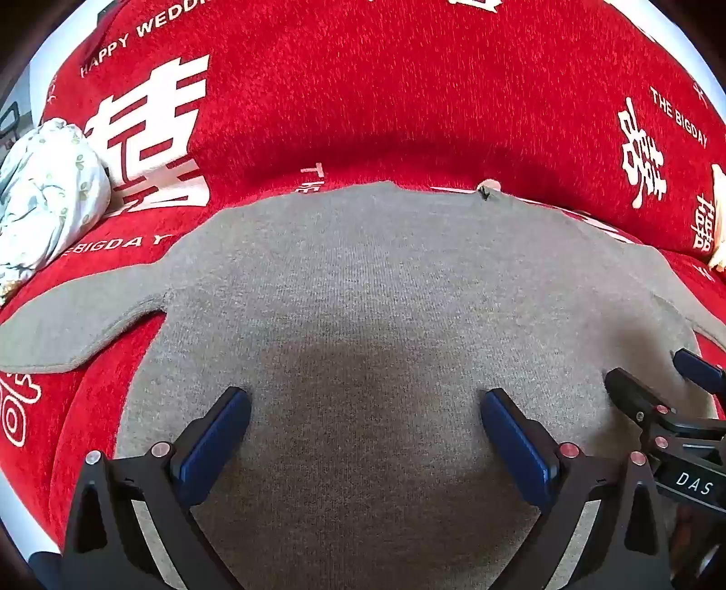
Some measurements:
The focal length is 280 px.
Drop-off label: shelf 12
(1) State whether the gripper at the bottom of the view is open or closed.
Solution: The gripper is open.
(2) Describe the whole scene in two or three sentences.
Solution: A grey knit garment is spread out on a red fabric cover printed with white Chinese characters and English words. A bundled pale cloth with a small print sits at the left edge. Black gripper parts with blue pads reach in from the bottom and right of the view.
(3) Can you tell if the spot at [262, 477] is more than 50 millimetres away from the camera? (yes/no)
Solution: Yes
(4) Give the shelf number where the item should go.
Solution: The item should go on shelf 12.
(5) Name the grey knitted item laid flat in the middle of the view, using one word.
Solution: Sweater
